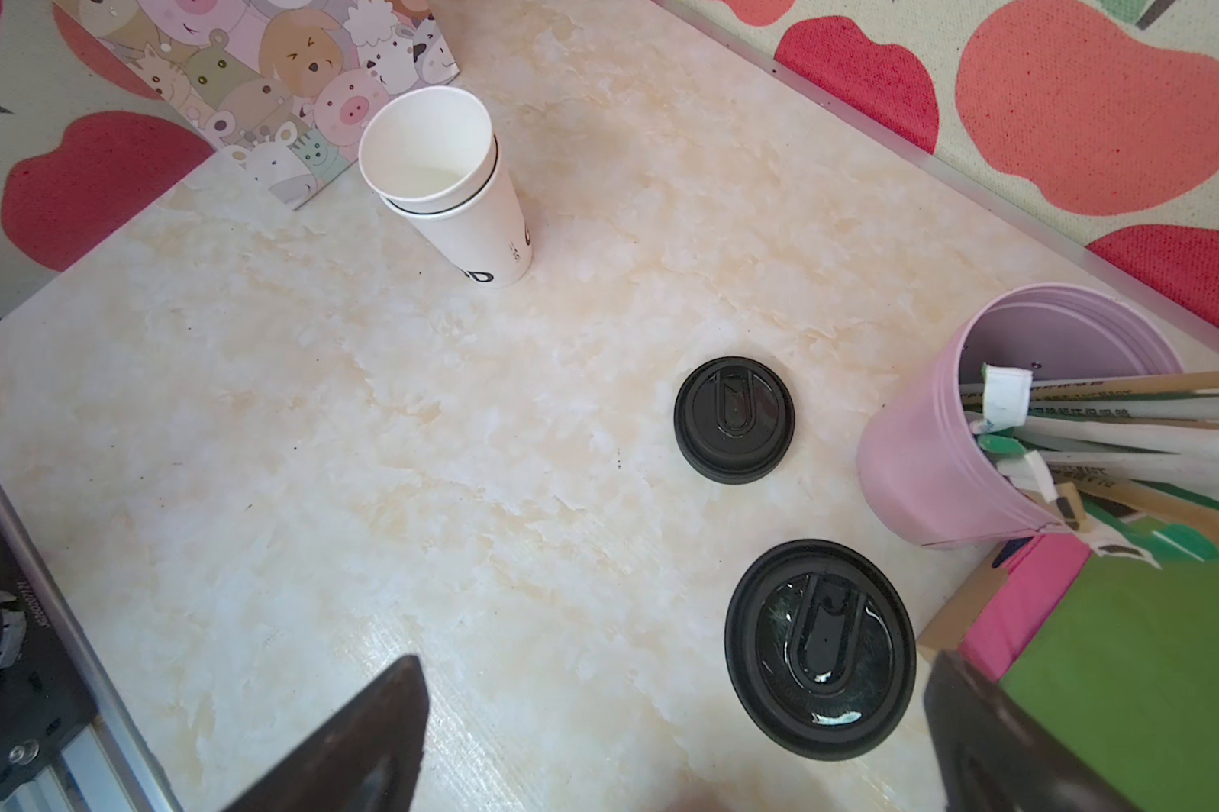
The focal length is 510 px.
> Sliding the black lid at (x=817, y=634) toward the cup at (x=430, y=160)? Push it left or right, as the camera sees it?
Left.
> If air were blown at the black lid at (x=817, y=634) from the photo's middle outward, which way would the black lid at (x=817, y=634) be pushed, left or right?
Right.
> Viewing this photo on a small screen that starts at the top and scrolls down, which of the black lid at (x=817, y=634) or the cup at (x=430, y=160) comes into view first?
The cup.
